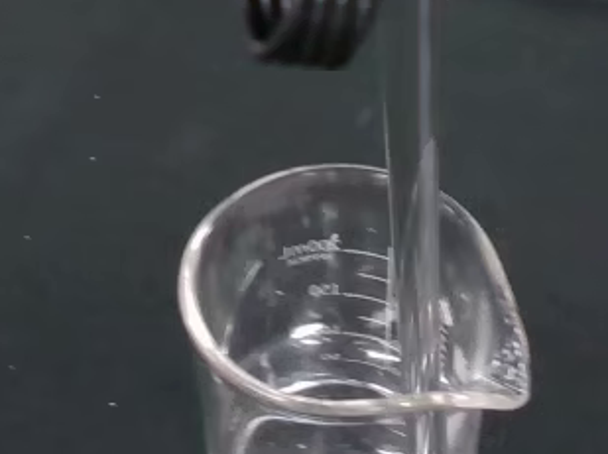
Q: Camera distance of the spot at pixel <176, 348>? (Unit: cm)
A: Approximately 36.0 cm
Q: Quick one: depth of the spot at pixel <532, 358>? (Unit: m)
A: Approximately 0.358 m
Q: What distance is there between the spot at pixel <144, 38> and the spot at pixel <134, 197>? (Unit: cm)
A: Approximately 8.4 cm
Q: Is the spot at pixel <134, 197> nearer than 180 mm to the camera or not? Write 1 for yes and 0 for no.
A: 0
